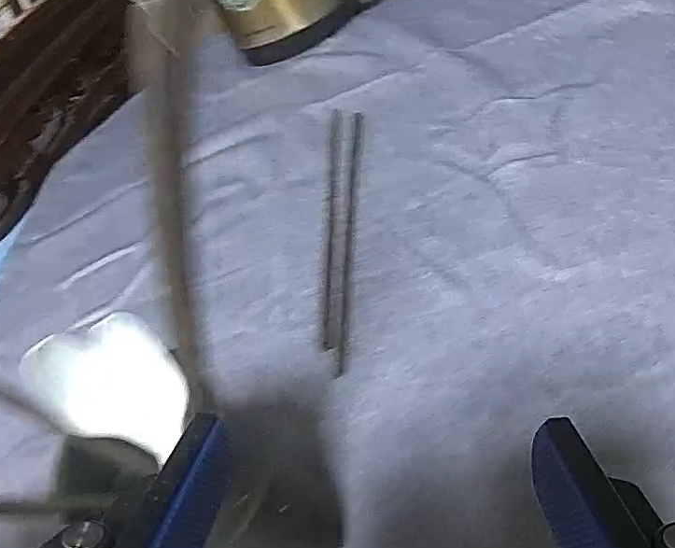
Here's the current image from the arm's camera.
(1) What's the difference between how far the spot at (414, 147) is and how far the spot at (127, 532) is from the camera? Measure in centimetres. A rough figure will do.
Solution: 32 centimetres
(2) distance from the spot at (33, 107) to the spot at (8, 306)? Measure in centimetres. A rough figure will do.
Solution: 38 centimetres
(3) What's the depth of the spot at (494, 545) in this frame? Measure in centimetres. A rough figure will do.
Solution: 21 centimetres
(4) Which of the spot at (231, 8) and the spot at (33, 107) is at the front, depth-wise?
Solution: the spot at (231, 8)
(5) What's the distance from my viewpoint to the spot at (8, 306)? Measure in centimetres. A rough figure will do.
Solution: 54 centimetres
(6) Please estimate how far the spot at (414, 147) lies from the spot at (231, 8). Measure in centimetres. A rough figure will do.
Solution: 33 centimetres
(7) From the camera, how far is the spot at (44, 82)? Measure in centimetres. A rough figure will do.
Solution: 79 centimetres
